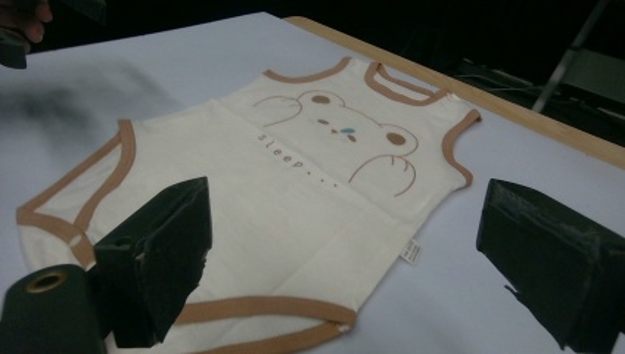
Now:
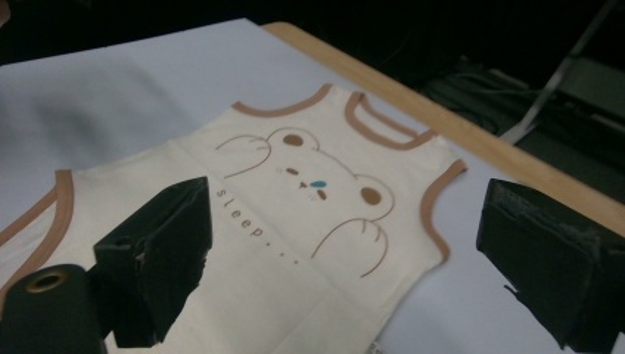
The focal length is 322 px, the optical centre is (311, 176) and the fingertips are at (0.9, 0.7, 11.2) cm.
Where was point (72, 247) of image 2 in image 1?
[140, 175]
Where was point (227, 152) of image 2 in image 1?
[263, 108]
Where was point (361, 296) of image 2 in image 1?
[396, 208]
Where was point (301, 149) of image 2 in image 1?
[329, 106]
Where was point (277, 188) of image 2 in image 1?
[311, 133]
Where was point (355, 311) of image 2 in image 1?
[393, 219]
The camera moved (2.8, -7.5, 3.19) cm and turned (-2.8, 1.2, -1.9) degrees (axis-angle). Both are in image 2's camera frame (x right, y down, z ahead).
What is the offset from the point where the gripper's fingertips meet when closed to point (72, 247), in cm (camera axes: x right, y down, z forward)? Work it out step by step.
In image 1: (140, 175)
Lens distortion: small
With the camera's turn undone = (140, 175) rotated by (2.8, -1.2, 1.9) degrees = (131, 153)
Parallax in y = 153 - 247 = -94 px
Pixels from centre = 153 - 176 = -23 px
Depth = (focal length * move down - pixels from centre * move ahead) / parallax = (322 * (-7.5) - (-23) * 3.19) / (-94) = (-2415 - (-73.37)) / (-94) = -2341.63 / (-94) = 24.9 cm
Right of the camera: about -18.7 cm
Down from the camera: about 5.5 cm
From the fingertips = (right, down, depth) - fingertips = (-18.7, 5.5, 24.9) - (0.9, 0.7, 11.2) = (-19.6, 4.8, 13.7) cm
Between the fingers? no
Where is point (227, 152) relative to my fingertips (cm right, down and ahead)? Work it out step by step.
In image 1: (263, 108)
Lens distortion: small
With the camera's turn undone = (263, 108) rotated by (2.8, -1.2, 1.9) degrees = (258, 89)
Parallax in y = 89 - 152 = -63 px
Pixels from centre = 89 - 176 = -87 px
Depth = (focal length * move down - pixels from centre * move ahead) / parallax = (322 * (-7.5) - (-87) * 3.19) / (-63) = (-2415 - (-277.53)) / (-63) = -2137.47 / (-63) = 33.9 cm
Right of the camera = (x - centre x) * depth / focal length = (227 - 311) * 33.9 / 322 = -8.8 cm
Down from the camera = (y - centre y) * depth / focal length = (152 - 176) * 33.9 / 322 = -2.5 cm
From the fingertips = (right, down, depth) - fingertips = (-8.8, -2.5, 33.9) - (0.9, 0.7, 11.2) = (-9.7, -3.2, 22.7) cm
Between the fingers? no
